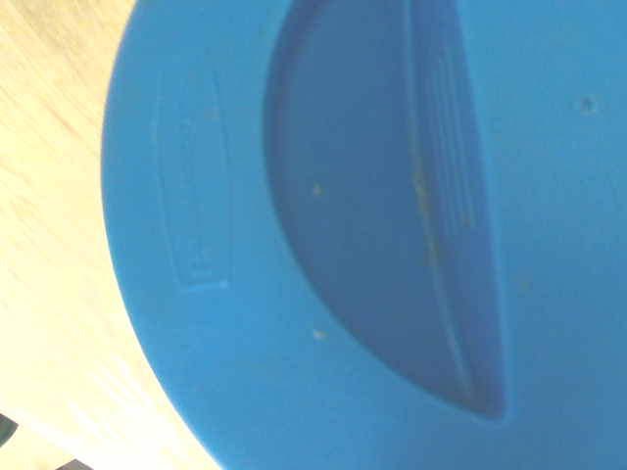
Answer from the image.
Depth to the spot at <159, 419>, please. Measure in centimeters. Roughly 49.2cm
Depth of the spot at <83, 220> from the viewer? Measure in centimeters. Roughly 35.1cm
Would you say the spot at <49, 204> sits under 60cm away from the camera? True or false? True
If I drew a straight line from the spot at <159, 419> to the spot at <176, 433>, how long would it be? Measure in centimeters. Roughly 2.6cm
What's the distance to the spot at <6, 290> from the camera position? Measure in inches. Roughly 14.8in
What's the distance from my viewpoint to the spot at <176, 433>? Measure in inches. Roughly 20.0in
